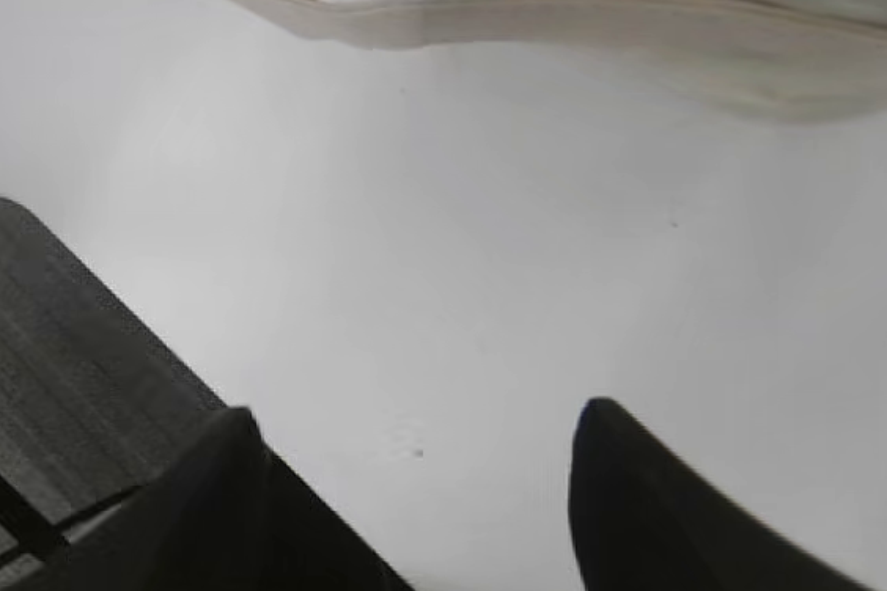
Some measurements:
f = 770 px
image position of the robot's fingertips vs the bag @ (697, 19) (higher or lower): lower
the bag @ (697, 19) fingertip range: 15.5 cm
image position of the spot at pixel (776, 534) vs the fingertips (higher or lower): lower
